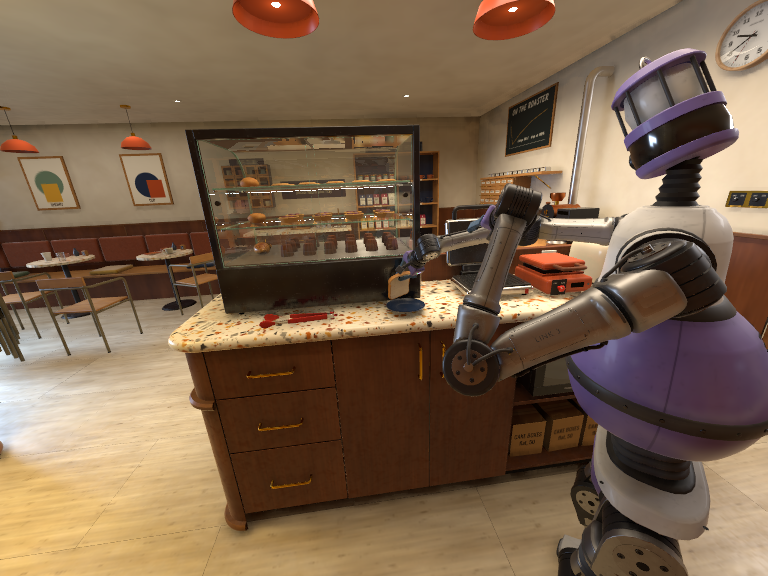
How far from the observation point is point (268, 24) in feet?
3.87

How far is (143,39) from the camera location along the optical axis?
2.05 meters

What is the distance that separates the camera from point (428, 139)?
15.472 ft

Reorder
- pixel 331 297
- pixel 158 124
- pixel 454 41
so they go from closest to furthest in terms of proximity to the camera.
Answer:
1. pixel 331 297
2. pixel 454 41
3. pixel 158 124

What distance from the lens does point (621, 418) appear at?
611 mm

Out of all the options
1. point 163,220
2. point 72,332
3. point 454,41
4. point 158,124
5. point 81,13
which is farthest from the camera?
point 163,220

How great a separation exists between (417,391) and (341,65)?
279.9cm

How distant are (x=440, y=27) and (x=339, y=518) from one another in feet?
9.86

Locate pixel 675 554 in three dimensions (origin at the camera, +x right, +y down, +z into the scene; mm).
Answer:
(596, 544, 607)

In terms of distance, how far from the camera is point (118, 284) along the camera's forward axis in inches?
172.33

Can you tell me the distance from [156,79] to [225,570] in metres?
3.71

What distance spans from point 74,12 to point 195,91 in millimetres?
1423

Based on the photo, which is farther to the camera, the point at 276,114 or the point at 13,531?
the point at 276,114

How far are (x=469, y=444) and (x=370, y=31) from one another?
2.64 metres

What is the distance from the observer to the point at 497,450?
4.483 ft

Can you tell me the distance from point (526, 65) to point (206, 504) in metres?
4.06

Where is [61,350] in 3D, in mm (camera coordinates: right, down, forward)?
(-3295, 638, 3034)

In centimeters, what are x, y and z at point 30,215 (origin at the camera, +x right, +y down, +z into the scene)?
(-519.5, -106.6, 436.5)

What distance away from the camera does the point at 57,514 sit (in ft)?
4.67

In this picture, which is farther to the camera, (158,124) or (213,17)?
(158,124)

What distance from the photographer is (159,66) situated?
246.7 centimetres

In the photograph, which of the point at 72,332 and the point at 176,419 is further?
the point at 72,332

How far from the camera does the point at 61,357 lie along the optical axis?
2894mm
